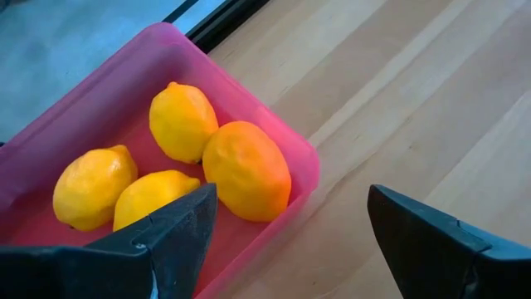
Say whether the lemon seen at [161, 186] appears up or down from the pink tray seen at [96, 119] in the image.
down
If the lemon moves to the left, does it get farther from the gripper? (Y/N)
Y
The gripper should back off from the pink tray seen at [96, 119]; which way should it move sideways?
right
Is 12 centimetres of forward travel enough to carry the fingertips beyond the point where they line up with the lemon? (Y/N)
Y
